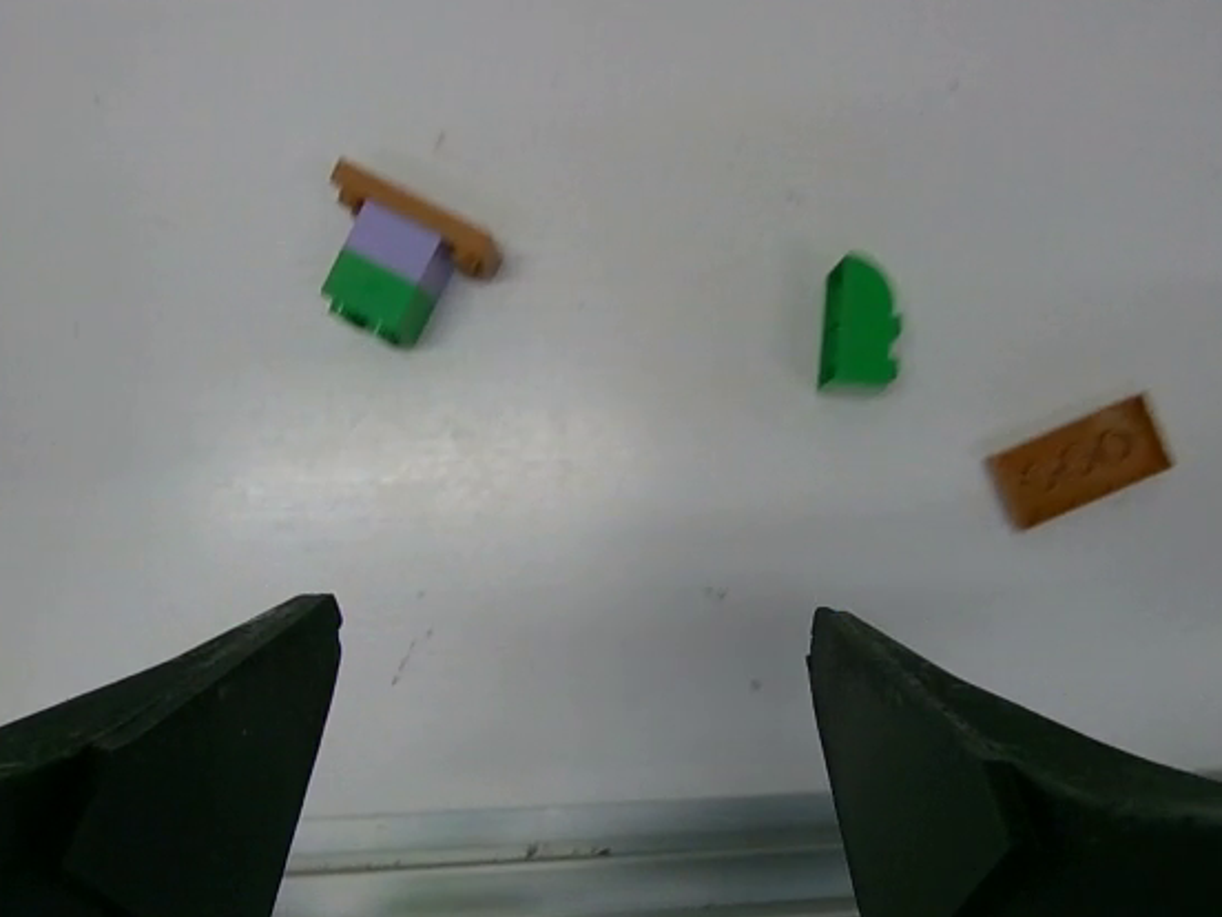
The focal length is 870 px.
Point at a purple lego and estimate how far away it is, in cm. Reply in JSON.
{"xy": [386, 238], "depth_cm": 31.6}
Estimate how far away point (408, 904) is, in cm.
35.9
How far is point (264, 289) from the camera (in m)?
0.348
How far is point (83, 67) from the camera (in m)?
0.348
